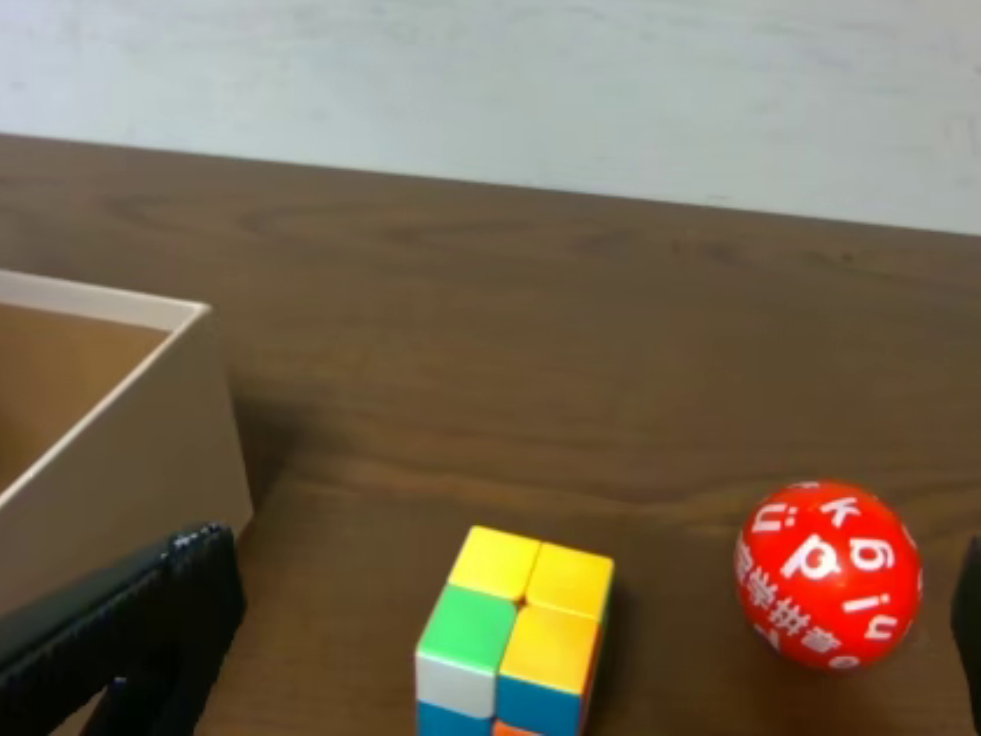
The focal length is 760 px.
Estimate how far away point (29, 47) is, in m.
0.575
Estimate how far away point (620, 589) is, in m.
0.295
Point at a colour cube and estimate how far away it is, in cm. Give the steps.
Pixel: (508, 650)
Opposite edges: (428, 626), (596, 658)
Size in the image = sqrt((596 - 428)^2 + (658 - 626)^2) = 171 px
Physical size: about 4.9 cm
Distance = focal length * physical size / size in the image = 760 * 4.9 / 171 = 21.8 cm
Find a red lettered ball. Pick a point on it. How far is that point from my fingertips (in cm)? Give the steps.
Where the fingertips would meet: pixel (584, 590), depth: about 9.5 cm
Red lettered ball: pixel (823, 552), depth: about 24.4 cm
Ahead = object depth - fingertip depth = 24.4 - 9.5 = 14.9 cm
Right of the fingertips: about 7.7 cm
Down from the fingertips: about 4.3 cm
Total distance = sqrt(ahead^2 + right^2 + down^2) = sqrt(14.9^2 + 7.7^2 + 4.3^2) = 17.3 cm
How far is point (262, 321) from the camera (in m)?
0.423
